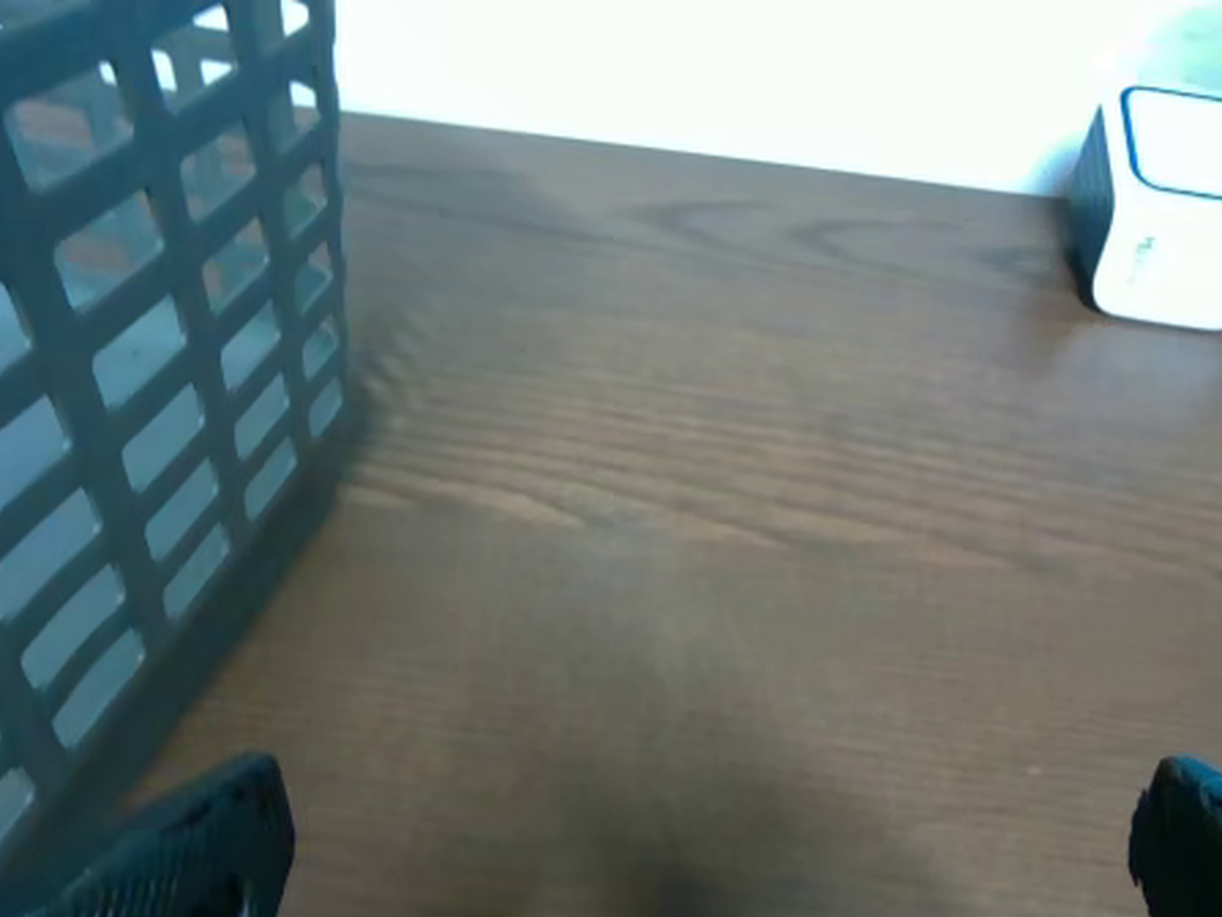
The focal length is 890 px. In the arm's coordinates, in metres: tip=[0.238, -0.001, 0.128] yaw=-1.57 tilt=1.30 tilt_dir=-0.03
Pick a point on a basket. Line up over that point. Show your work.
Basket: pixel (85, 206)
Spot straight below the gripper: below the image
Gap right in the image ≈ -0.110 m
Gap up in the image ≈ 0.096 m
Image right, in the arm's axes = (cos(yaw), sin(yaw)) = (cos(-1.57), sin(-1.57)) = (0.001, -1.000)
Image up, in the arm's axes = (-sin(yaw), cos(yaw)) = (1.000, 0.001)
Move = gap right * image right + gap up * image up = -0.110 * (0.001, -1.000) + 0.096 * (1.000, 0.001) = (0.096, 0.110) m
Goal = tip + move = (0.238, -0.001) + (0.096, 0.110) = (0.334, 0.109) m
Length of the move = sqrt(0.096^2 + 0.110^2) = 0.146 m
Lined up before the move (within 0.02 m)? 0.146 >= 0.02, so no
